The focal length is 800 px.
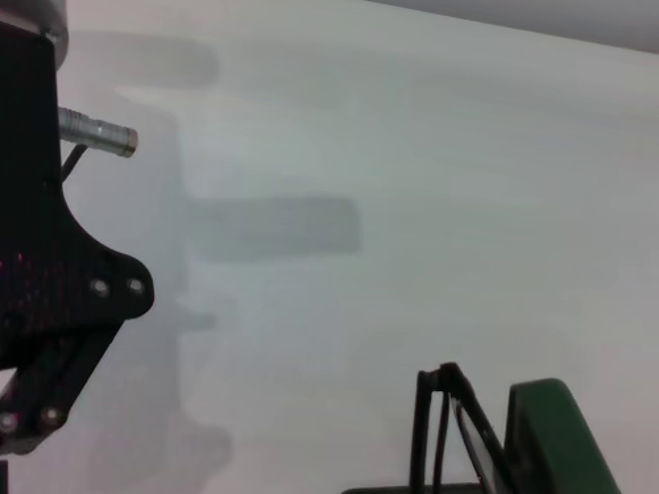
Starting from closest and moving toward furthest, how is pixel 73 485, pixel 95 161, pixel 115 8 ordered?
1. pixel 73 485
2. pixel 95 161
3. pixel 115 8

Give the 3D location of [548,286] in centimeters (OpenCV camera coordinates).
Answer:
(11.6, 2.1, 41.7)

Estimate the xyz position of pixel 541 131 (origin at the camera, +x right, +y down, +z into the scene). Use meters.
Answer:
(0.144, -0.079, 0.538)

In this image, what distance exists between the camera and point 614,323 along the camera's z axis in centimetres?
40.6

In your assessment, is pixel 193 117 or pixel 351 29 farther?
pixel 351 29

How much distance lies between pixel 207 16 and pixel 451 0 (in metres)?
0.196

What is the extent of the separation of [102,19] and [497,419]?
35.6 cm

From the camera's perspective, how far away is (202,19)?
0.551 m

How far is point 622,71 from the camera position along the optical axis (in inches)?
25.18

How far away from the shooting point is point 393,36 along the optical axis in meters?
0.597

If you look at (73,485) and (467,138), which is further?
(467,138)

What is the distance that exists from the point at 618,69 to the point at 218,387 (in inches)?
18.39

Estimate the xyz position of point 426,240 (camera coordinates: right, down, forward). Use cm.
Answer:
(5.2, -0.4, 42.6)

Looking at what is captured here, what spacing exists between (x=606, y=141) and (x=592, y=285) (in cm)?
16.0

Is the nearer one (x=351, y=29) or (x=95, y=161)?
(x=95, y=161)

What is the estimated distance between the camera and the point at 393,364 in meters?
0.357

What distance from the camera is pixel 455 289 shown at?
0.401 m

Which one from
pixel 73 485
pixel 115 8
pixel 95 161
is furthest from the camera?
pixel 115 8

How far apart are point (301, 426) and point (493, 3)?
43.0 cm

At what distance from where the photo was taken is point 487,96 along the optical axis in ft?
1.828

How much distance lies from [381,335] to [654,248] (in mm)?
195

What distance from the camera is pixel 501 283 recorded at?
411 millimetres

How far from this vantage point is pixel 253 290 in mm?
374
